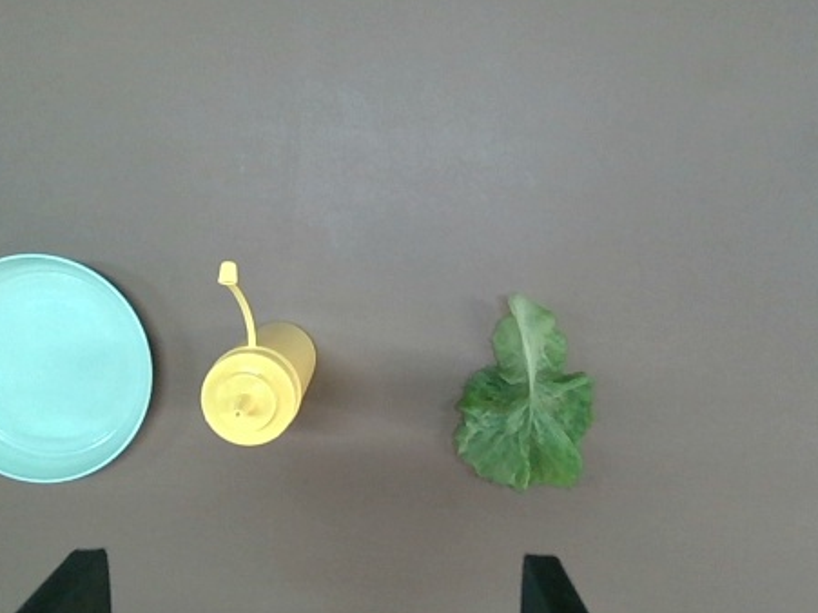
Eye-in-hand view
teleop check: sideways distance from claw to the yellow squeeze bottle?
Options: left 58 mm | right 58 mm
left 58 mm
How far must the jaws travel forward to reach the level of the yellow squeeze bottle?
Options: 282 mm | 180 mm
282 mm
